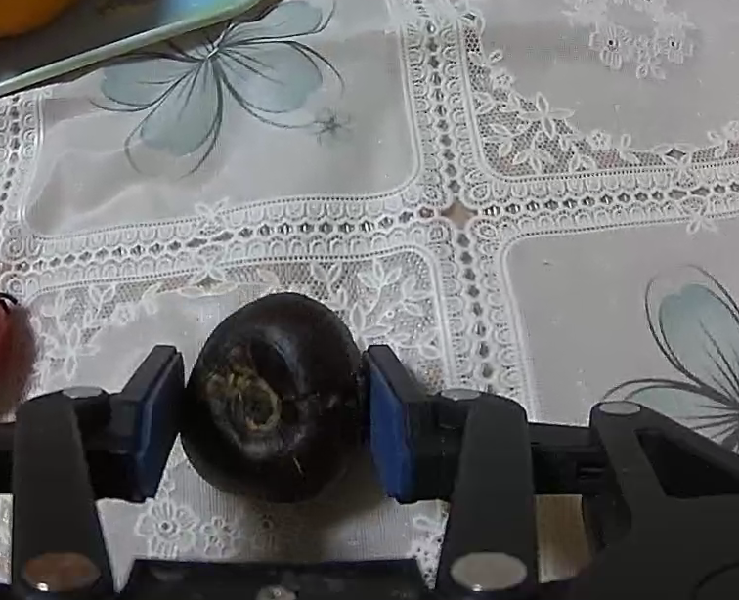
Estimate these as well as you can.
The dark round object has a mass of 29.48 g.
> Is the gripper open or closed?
The gripper is partly closed, with its jaws around a dark round object.
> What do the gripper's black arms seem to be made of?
Hard plastic
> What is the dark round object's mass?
Its mass is 29.48 g.
> What's the distance to the spot at pixel (104,38) from the camera position? Use cm. Round it. Leave out the unit.
22
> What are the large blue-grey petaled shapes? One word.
Flowers
> Distance of the pale green plate at (27,75) from the lens? Use cm. Round it. Leave out the unit.
21
